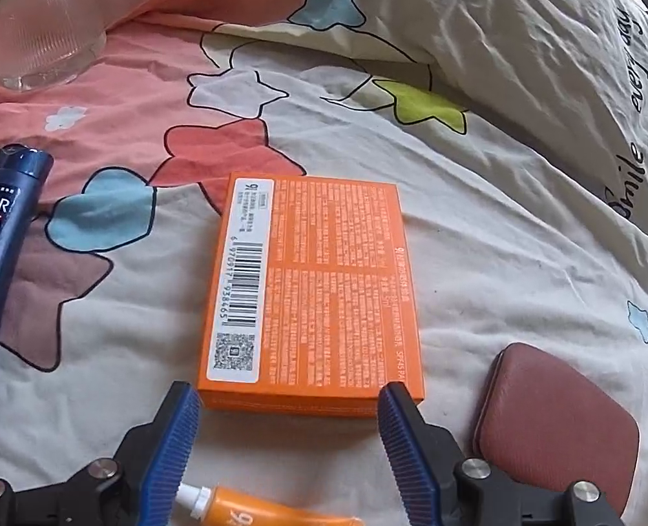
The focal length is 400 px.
pixel (501, 255) compared to pixel (57, 348), nearer - Pixel (57, 348).
pixel (353, 361) vs pixel (421, 525) closest - Pixel (421, 525).
viewer distance to pixel (90, 431) - 0.121 metres.
which nearer pixel (535, 145) vs pixel (404, 241) - Pixel (404, 241).
pixel (535, 145) distance from pixel (404, 241) - 0.161 metres.
